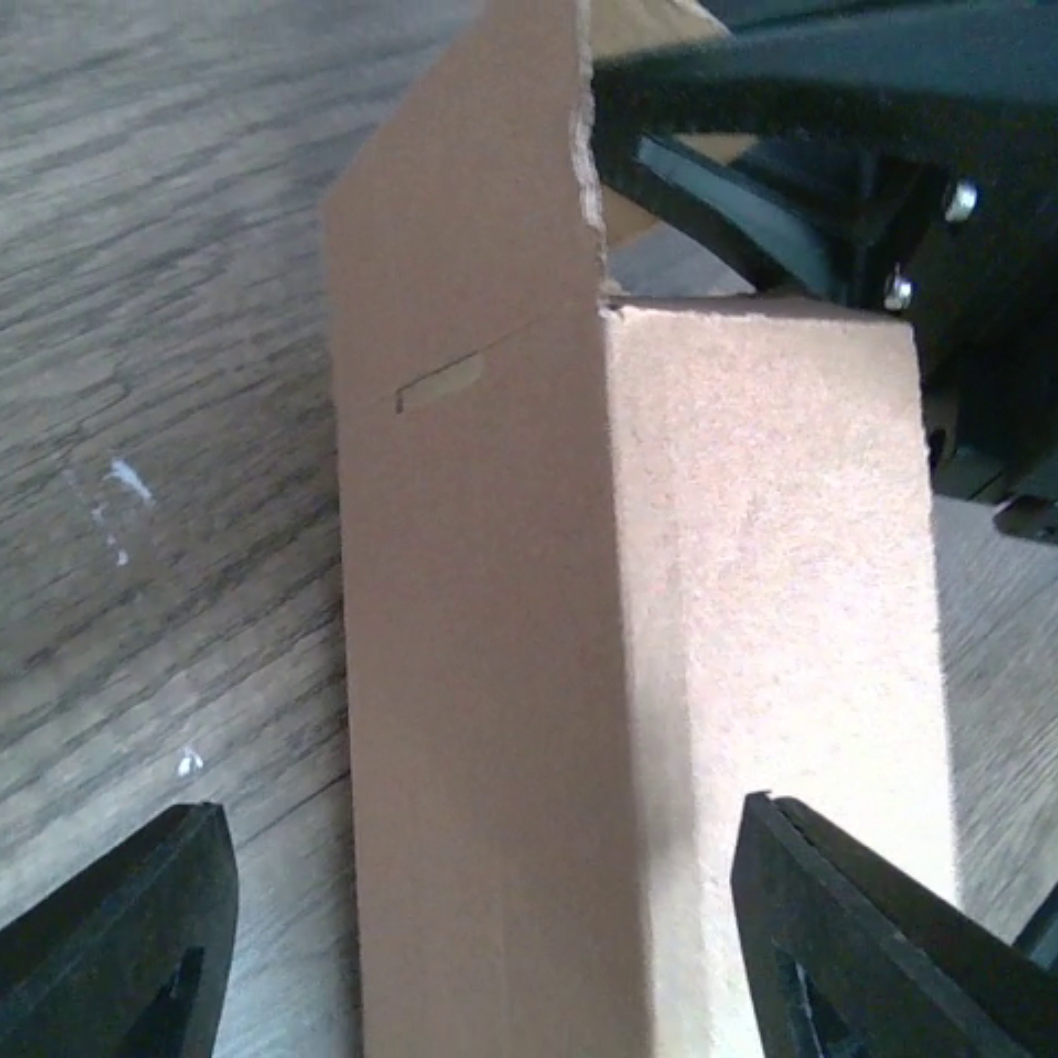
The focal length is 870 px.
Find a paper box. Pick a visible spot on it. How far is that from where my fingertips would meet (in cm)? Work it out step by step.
Where the fingertips would meet: pixel (486, 851), depth ≈ 9.5 cm
Paper box: pixel (640, 594), depth ≈ 10.2 cm
Ahead = object depth − fingertip depth = 10.2 − 9.5 = 0.7 cm
Right of the fingertips ≈ 1.8 cm
Down from the fingertips ≈ -2.8 cm
Straight-line distance = √(ahead² + right² + down²) = √(0.7² + 1.8² + (-2.8)²) = 3.4 cm
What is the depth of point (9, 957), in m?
0.060
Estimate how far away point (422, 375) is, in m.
0.138
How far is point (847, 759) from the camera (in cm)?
11.3
